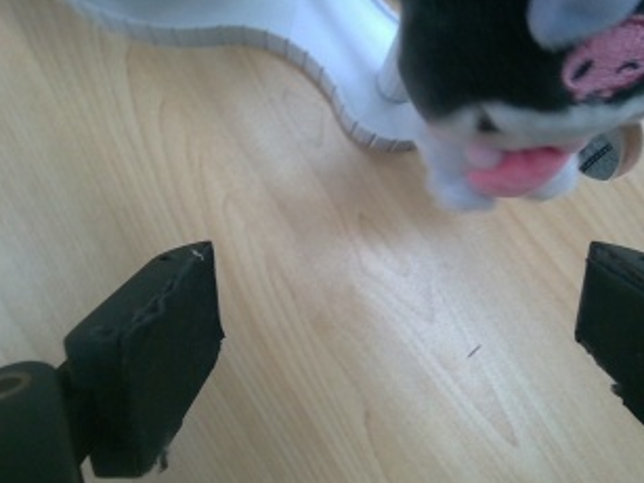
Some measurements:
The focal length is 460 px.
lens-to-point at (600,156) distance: 23.4 centimeters
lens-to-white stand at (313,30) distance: 21.2 centimeters
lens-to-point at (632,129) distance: 23.6 centimeters
